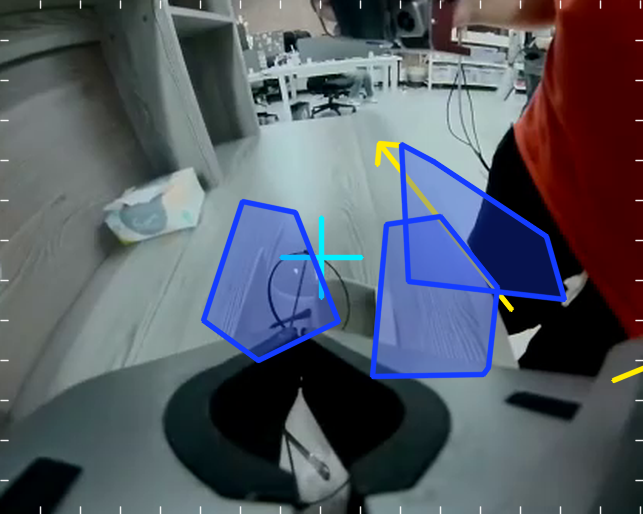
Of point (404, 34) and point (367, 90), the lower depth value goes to point (404, 34).
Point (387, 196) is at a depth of 28.0 centimeters.
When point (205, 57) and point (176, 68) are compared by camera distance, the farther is point (205, 57).
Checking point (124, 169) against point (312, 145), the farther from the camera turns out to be point (312, 145).
